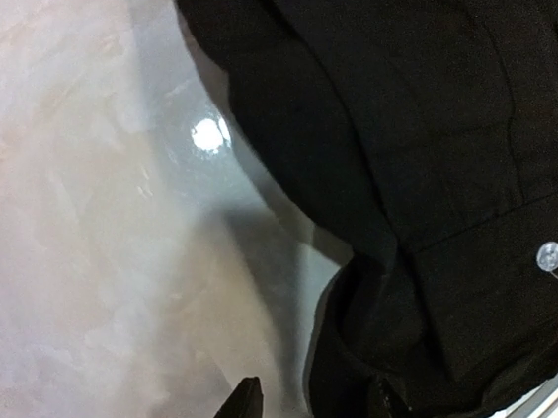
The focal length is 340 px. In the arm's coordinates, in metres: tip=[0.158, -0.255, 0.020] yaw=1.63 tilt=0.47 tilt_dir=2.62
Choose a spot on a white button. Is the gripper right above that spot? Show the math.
White button: pixel (549, 257)
Where the gripper would land: (308, 382)
Error right in the picture ≈ 0.097 m
Error up in the picture ≈ 0.036 m
Picture right, in the arm's axes = (cos(yaw), sin(yaw)) = (cos(1.63), sin(1.63)) = (-0.059, 0.998)
Picture up, in the arm's axes = (-sin(yaw), cos(yaw)) = (-0.998, -0.059)
Move = error right * picture right + error up * picture up = 0.097 * (-0.059, 0.998) + 0.036 * (-0.998, -0.059) = (-0.042, 0.095) m
Goal = tip + move = (0.158, -0.255) + (-0.042, 0.095) = (0.116, -0.160) m
Distance to move = sqrt((-0.042)^2 + 0.095^2) = 0.104 m
Lined up (within 0.02 m)? 0.104 >= 0.02, so no
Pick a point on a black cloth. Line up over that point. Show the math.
Black cloth: pixel (446, 127)
Where the gripper would land: (308, 382)
Error right in the picture ≈ 0.048 m
Error up in the picture ≈ 0.083 m
Picture right, in the arm's axes = (cos(yaw), sin(yaw)) = (cos(1.63), sin(1.63)) = (-0.059, 0.998)
Picture up, in the arm's axes = (-sin(yaw), cos(yaw)) = (-0.998, -0.059)
Move = error right * picture right + error up * picture up = 0.048 * (-0.059, 0.998) + 0.083 * (-0.998, -0.059) = (-0.086, 0.043) m
Goal = tip + move = (0.158, -0.255) + (-0.086, 0.043) = (0.072, -0.212) m
Distance to move = sqrt((-0.086)^2 + 0.043^2) = 0.096 m
Lined up to begin with (within 0.02 m)? 0.096 >= 0.02, so no
